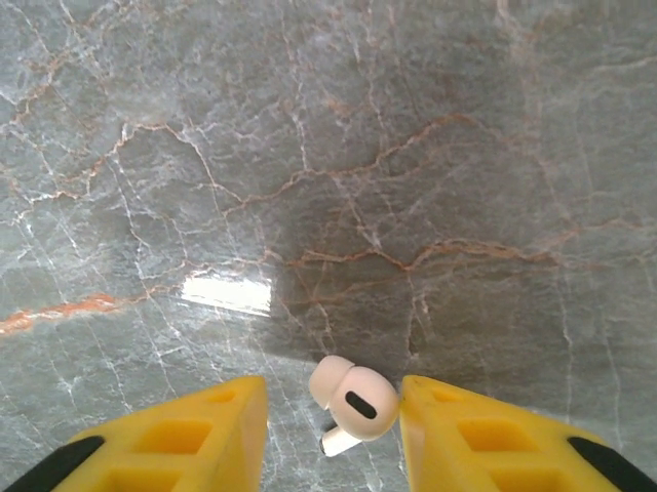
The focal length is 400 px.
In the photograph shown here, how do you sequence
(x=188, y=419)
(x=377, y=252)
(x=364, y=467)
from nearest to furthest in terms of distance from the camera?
(x=188, y=419)
(x=377, y=252)
(x=364, y=467)

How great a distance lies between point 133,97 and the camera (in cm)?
9.0

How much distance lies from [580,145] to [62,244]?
0.414 feet

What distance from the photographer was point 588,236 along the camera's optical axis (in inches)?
3.12

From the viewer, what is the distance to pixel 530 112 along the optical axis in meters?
0.075

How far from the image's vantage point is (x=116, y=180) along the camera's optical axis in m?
0.098

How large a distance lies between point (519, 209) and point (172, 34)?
8.1 centimetres

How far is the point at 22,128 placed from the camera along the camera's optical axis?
0.325 feet

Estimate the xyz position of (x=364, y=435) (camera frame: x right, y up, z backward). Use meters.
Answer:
(0.007, -0.044, -0.091)

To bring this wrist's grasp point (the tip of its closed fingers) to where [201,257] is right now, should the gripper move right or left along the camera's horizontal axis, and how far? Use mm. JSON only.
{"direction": "left", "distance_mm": 33}

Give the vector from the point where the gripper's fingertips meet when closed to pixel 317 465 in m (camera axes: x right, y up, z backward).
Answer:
(-0.005, -0.029, -0.022)

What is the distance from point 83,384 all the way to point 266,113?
4.11 inches

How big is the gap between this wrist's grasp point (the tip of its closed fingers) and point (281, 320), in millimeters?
22

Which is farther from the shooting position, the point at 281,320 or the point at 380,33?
the point at 281,320

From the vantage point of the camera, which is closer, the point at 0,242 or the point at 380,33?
the point at 380,33

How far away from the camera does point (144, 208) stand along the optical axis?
99 mm

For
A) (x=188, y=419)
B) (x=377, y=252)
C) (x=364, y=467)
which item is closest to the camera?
(x=188, y=419)

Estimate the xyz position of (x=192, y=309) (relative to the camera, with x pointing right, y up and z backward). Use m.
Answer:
(-0.037, -0.018, -0.106)

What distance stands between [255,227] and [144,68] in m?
0.042

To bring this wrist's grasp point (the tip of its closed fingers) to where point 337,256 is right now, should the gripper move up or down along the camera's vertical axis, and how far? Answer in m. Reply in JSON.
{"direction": "up", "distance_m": 0.032}

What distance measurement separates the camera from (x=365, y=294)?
0.094m

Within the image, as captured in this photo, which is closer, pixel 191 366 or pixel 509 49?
pixel 509 49

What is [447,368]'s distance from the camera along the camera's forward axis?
0.096 metres

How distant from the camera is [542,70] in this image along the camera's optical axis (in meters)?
0.072

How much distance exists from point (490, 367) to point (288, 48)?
0.083 meters

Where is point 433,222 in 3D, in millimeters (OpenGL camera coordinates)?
(21, 4, -85)
